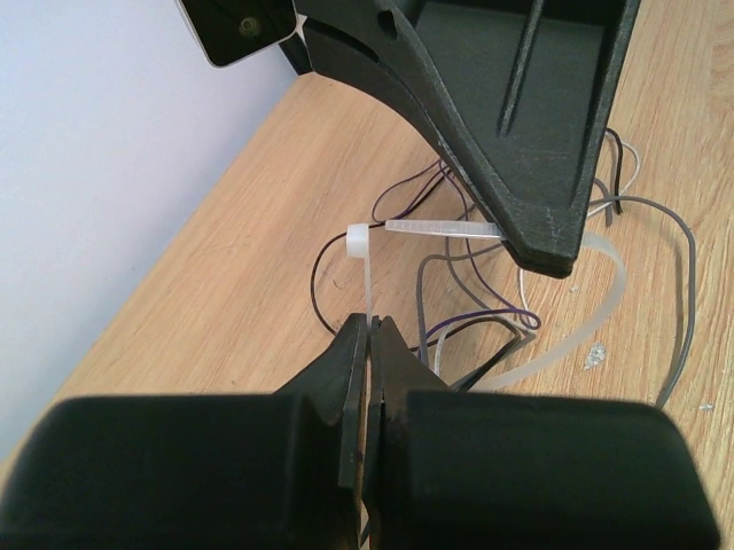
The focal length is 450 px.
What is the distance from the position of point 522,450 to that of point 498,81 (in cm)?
11.1

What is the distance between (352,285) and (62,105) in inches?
17.34

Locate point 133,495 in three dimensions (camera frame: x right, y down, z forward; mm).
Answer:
(-16, 15, 30)

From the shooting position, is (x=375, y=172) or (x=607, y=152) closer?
(x=607, y=152)

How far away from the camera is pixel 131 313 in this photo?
1.726 ft

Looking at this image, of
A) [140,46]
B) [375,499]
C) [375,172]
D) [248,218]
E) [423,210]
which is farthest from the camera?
[140,46]

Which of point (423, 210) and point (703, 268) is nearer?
point (703, 268)

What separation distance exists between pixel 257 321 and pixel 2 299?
325 mm

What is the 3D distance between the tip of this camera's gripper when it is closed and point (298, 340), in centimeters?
22.3

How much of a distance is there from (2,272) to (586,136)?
23.83 inches

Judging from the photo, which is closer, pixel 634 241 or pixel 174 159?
pixel 634 241

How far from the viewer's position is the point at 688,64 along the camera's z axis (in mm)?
338

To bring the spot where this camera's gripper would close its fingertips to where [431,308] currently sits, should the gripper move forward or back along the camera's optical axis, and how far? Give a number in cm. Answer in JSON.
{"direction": "forward", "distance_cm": 16.8}

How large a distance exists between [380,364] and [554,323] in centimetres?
19.9

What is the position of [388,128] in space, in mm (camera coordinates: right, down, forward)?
(23, -165, 501)

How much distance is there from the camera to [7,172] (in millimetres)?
495

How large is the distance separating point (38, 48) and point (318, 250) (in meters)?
0.414

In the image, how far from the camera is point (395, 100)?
0.148 meters

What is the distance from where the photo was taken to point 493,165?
4.38 inches

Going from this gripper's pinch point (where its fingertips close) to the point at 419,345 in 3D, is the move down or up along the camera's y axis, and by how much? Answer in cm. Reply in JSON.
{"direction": "down", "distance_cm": 2.9}

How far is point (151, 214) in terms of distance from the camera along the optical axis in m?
0.624

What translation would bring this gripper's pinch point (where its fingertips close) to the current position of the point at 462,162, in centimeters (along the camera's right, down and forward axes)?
(3.1, -4.8, -3.2)

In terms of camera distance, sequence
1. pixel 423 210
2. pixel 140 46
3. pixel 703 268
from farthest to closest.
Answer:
1. pixel 140 46
2. pixel 423 210
3. pixel 703 268

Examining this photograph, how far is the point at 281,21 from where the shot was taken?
18.2cm

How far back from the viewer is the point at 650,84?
0.345 metres

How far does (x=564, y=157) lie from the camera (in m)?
0.110

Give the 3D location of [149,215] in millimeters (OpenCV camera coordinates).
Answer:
(-304, -84, 621)
